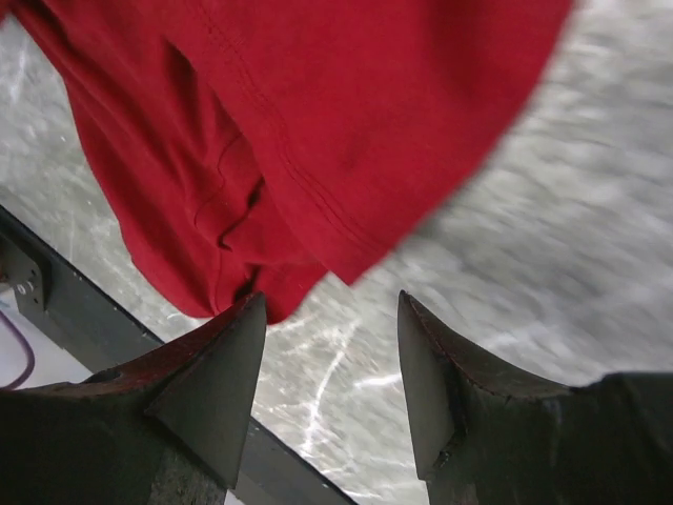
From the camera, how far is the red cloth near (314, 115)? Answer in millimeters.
145 millimeters.
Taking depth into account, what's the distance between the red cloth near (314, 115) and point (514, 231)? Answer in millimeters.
88 millimeters.
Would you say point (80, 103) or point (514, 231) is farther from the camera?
Point (80, 103).
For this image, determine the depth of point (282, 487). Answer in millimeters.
333 millimeters.
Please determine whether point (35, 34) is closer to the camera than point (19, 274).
Yes.
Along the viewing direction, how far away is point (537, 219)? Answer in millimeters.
154 millimeters.
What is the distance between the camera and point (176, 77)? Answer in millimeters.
175 millimeters.
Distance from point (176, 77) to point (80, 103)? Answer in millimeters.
92 millimeters.
